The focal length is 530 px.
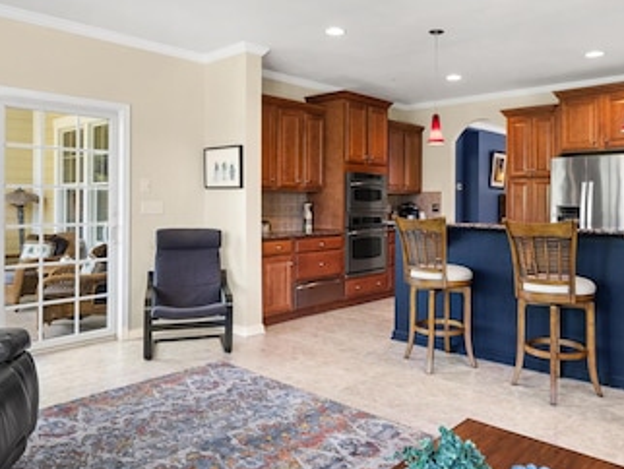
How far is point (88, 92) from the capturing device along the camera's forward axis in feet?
15.3

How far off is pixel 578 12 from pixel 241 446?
12.2 feet

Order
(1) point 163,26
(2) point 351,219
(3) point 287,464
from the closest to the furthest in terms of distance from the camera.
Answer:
(3) point 287,464 < (1) point 163,26 < (2) point 351,219

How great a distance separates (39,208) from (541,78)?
523cm

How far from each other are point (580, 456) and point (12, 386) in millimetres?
2208

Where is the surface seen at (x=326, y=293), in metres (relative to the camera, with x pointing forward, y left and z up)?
(6.10, -0.21, -0.66)

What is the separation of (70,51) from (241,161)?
5.35 ft

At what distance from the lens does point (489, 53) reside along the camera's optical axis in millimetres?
4882

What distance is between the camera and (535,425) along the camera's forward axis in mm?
2915

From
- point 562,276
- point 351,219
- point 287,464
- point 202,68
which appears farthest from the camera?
point 351,219

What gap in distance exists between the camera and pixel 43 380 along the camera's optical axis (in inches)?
154

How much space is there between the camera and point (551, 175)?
5.61 metres

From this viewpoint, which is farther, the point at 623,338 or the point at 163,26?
the point at 163,26

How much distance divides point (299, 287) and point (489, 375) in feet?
8.14

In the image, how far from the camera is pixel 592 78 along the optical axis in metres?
5.59

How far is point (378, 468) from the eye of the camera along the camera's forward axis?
98.8 inches

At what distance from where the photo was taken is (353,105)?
6.17 m

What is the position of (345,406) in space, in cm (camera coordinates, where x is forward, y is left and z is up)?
(326, -23, -103)

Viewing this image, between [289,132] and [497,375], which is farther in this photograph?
[289,132]

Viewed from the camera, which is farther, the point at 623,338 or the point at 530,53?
the point at 530,53

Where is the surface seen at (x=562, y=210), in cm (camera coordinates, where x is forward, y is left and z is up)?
(548, -273, 27)

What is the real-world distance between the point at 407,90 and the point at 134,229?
3.78 metres

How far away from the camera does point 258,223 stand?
197 inches
